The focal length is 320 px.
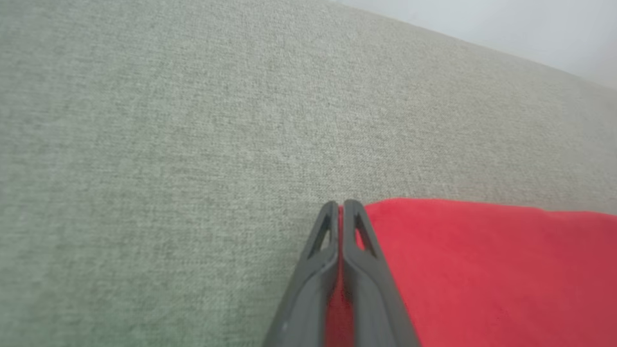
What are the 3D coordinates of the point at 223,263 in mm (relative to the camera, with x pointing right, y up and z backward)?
(-28, -29, -101)

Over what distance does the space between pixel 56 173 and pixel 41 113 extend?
28 mm

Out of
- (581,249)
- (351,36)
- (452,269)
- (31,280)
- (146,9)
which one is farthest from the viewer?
(351,36)

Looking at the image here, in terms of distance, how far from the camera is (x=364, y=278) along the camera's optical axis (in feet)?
0.24

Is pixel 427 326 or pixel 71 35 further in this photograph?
pixel 71 35

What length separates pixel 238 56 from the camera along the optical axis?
0.17 m

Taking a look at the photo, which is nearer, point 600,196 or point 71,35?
point 71,35

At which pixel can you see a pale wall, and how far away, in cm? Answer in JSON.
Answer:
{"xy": [504, 8], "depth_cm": 43.4}

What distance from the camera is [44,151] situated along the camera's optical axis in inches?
4.27

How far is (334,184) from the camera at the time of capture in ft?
0.44

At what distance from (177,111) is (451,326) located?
13.5cm

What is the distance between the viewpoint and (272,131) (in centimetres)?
14.1

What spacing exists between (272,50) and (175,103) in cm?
6.7

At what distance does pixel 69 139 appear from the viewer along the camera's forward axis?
0.371ft

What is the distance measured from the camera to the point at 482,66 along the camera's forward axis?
0.27m

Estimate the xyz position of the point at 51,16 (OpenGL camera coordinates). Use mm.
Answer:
(-115, 70, -150)

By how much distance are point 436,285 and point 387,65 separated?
15.1 cm

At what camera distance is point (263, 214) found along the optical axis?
4.55 inches
